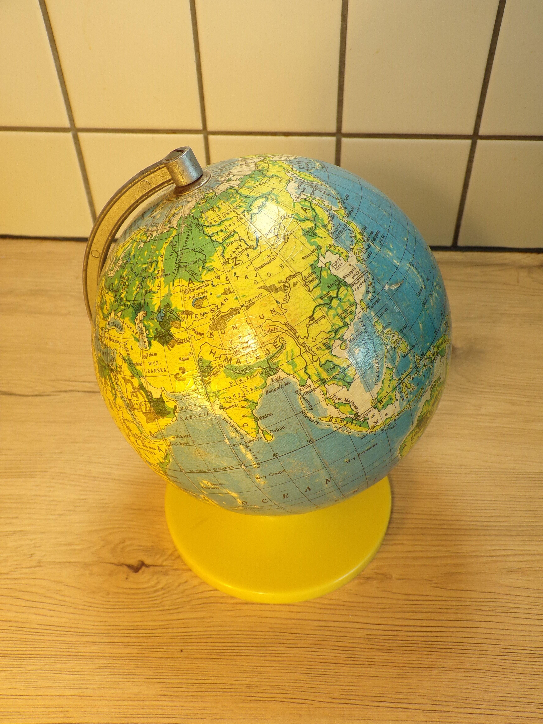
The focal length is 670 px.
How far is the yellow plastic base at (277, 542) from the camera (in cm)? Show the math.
Endpoints: (166, 521), (391, 513)
True size ~ 12.8 cm
Apparent size = sqrt((391 - 166)**2 + (521 - 513)**2) = 225 px
Distance from the camera = focal length * true size / apparent size = 670 * 12.8 / 225 = 38.1 cm
